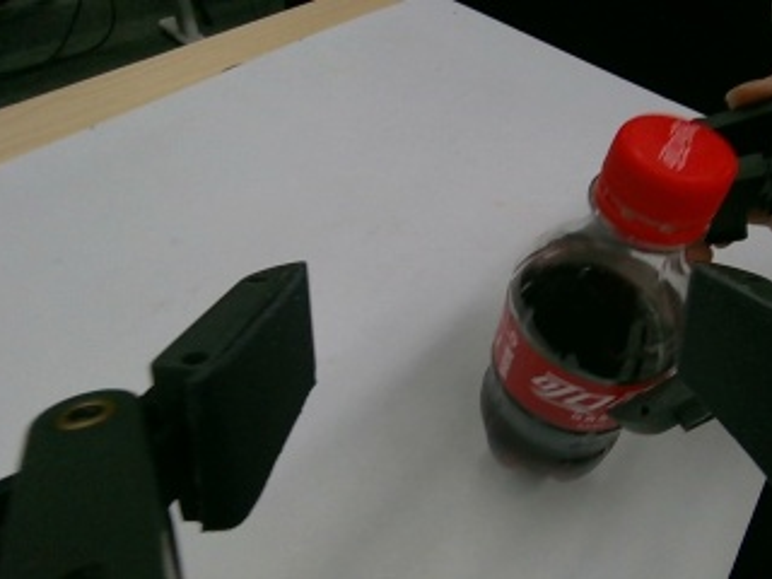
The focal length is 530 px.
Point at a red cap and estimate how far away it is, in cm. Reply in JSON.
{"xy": [667, 174], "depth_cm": 12.3}
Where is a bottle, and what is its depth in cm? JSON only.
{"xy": [585, 343], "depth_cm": 15.7}
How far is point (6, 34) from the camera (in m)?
1.45
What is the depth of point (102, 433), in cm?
6.2
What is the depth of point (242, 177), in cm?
37.2
